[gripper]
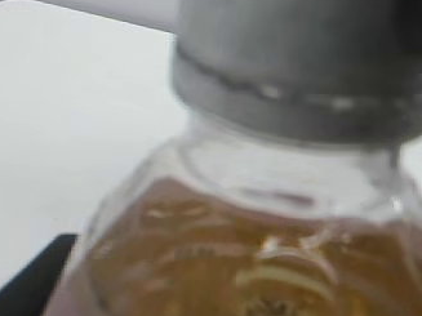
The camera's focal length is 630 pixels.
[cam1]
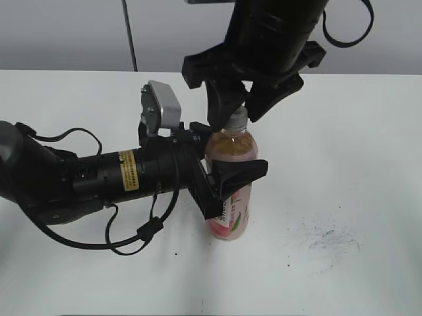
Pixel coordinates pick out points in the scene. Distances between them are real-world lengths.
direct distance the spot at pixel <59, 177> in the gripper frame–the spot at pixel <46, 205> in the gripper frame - 28 millimetres
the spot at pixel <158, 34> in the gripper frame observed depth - 604 millimetres
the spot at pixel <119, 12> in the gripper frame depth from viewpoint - 648 millimetres
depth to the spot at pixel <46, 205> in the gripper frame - 344 millimetres
